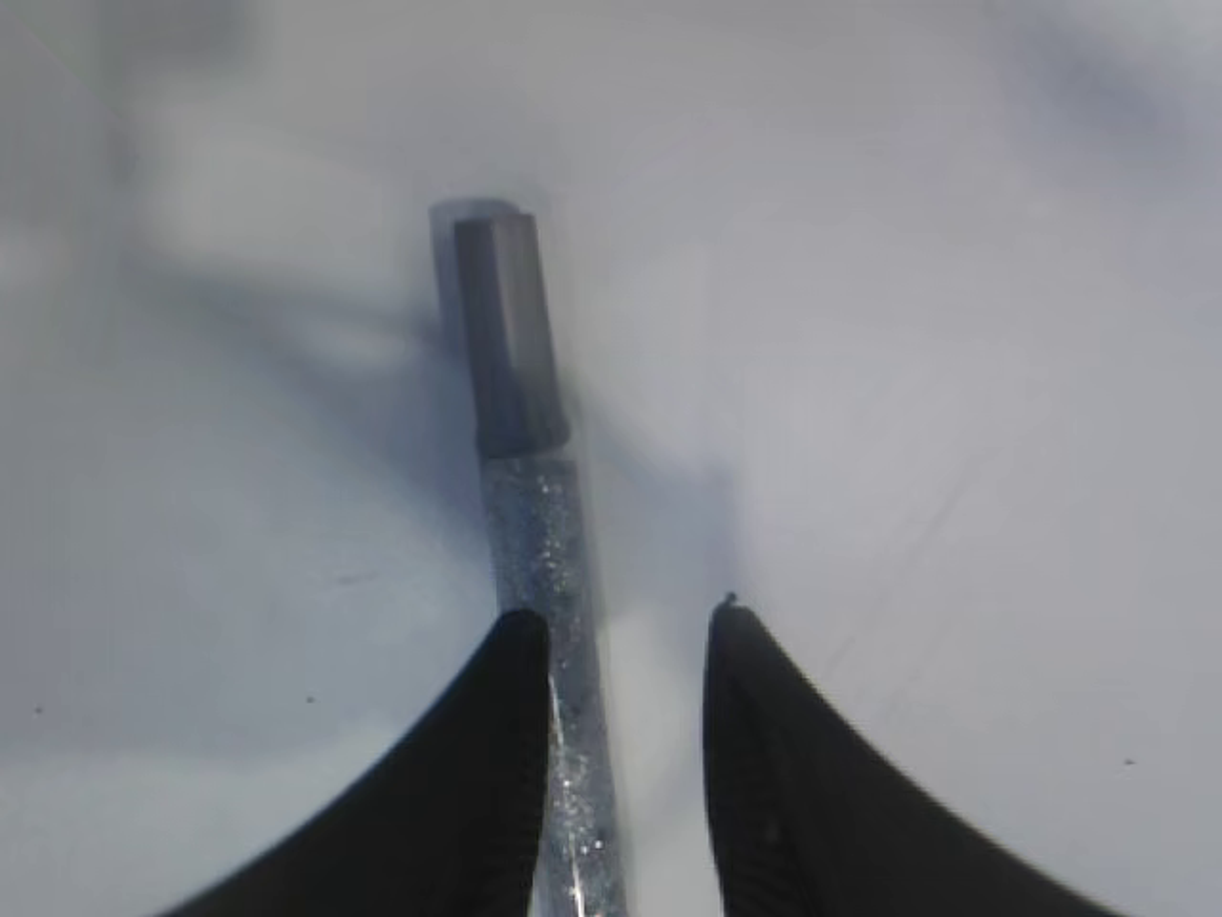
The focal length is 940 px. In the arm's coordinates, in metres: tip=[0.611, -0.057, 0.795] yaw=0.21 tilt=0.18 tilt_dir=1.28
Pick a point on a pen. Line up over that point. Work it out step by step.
Pen: pixel (520, 518)
Where the gripper would land: (612, 593)
Error right in the image ≈ -0.014 m
Error up in the image ≈ 0.015 m
Image right, in the arm's axes = (cos(yaw), sin(yaw)) = (cos(0.21), sin(0.21)) = (0.978, 0.208)
Image up, in the arm's axes = (-sin(yaw), cos(yaw)) = (-0.208, 0.978)
Move = error right · image right + error up · image up = -0.014 · (0.978, 0.208) + 0.015 · (-0.208, 0.978) = (-0.017, 0.012) m
New position = tip + move = (0.611, -0.057) + (-0.017, 0.012) = (0.594, -0.045) m
Distance to move = √((-0.017)² + 0.012²) = 0.021 m
Lined up before the move (within 0.02 m)? 0.021 ≥ 0.02, so no
